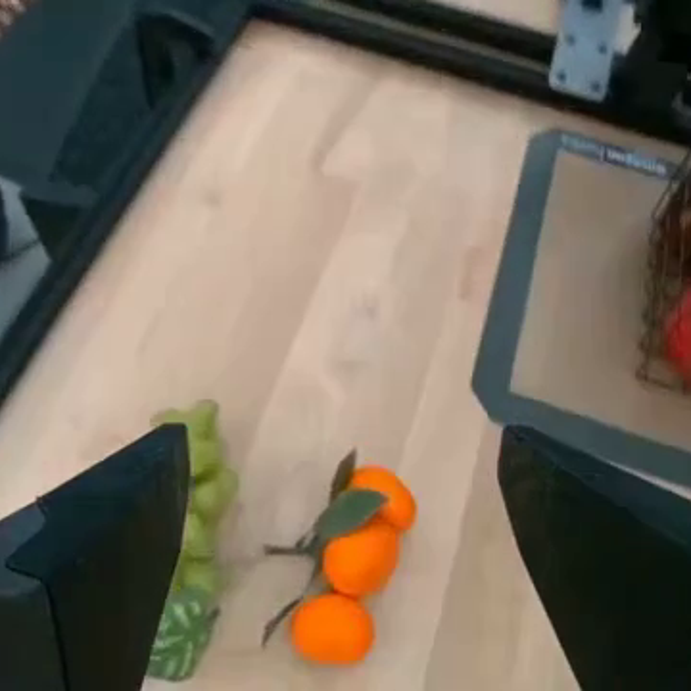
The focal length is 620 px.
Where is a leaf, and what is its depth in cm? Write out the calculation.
Position in the image: (354, 507)
Endpoints: (320, 540), (371, 490)
Size in pixels = √((371 − 320)² + (540 − 490)²) = 71 px
Actual size ≈ 3.9 cm
Distance = focal length × actual size ÷ size in pixels = 620 × 3.9 ÷ 71 = 34.1 cm
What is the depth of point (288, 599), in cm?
35.9
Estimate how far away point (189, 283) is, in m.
0.452
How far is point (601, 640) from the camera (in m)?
0.078
